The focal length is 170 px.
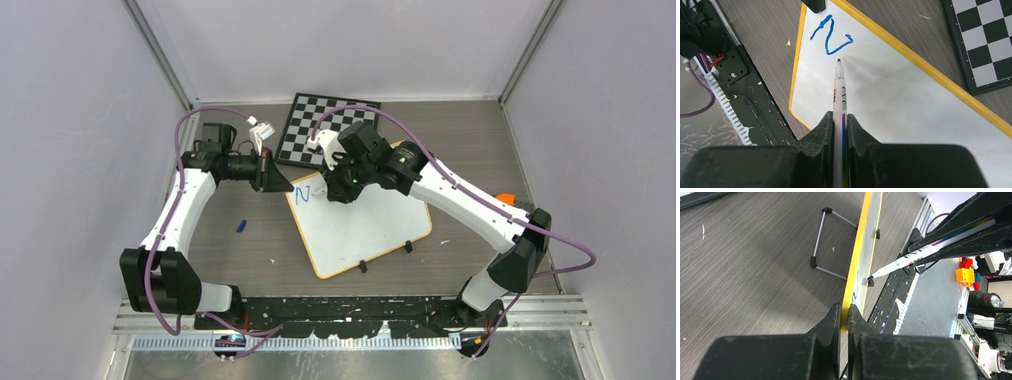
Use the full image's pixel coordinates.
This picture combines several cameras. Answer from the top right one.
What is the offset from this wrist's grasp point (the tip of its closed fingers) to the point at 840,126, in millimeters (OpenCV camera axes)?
(1, 1, -40)

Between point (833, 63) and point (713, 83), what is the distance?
1.280ft

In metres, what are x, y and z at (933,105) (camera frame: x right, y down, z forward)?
(0.069, 0.007, 0.129)

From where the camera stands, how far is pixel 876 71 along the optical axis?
5.70 inches

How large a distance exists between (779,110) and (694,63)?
25.2 cm

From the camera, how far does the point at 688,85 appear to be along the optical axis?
42.9cm

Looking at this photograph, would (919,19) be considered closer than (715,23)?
Yes

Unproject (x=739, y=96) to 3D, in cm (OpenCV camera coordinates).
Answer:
(-25.4, 0.1, 41.0)

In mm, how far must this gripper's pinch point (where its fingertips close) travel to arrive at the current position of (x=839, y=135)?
45

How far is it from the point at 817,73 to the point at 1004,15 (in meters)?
0.35

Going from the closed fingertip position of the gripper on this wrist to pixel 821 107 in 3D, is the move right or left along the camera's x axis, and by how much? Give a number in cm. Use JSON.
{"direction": "left", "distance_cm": 3.1}

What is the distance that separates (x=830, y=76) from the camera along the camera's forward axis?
20.2 centimetres

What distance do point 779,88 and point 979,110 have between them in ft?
1.23

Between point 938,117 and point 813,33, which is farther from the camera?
point 813,33

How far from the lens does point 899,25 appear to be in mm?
346

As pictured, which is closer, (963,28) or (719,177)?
(719,177)

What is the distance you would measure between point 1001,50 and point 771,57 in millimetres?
462

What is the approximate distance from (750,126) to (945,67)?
46.5 centimetres

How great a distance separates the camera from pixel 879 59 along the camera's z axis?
0.14 m

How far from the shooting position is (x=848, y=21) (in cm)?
15.2

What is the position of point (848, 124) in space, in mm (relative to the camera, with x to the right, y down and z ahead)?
(3, 19, 116)

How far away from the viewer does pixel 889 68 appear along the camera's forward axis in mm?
134

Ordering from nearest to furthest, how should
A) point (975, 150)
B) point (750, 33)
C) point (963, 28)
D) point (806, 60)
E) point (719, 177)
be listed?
1. point (719, 177)
2. point (975, 150)
3. point (806, 60)
4. point (963, 28)
5. point (750, 33)

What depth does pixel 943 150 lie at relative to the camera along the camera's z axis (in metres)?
0.03

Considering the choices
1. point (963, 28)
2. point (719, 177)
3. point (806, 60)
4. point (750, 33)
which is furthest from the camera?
point (750, 33)

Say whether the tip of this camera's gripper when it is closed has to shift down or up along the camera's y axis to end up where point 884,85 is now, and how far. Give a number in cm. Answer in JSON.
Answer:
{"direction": "up", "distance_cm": 2.7}

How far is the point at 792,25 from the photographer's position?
0.38 meters
